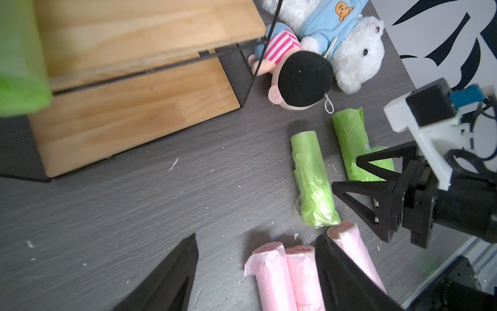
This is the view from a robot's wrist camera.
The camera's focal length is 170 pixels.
<question>If y increases upward from the bottom of the image, is the y of the pink roll located at <266, 264> minus the y of the green roll located at <320, 215> positive or negative?</question>
<answer>Negative</answer>
<question>If the arm must stay on the far side of the pink roll located at <266, 264> from the lime-green roll located at <349, 118>, which side of the pink roll located at <266, 264> should it be on, left or right?</question>
<answer>Left</answer>
<question>Sweeping the gripper from the image's left edge toward its right edge, which object does it meet first, the pink roll located at <266, 264> or the lime-green roll located at <349, 118>?</question>
<answer>The pink roll</answer>
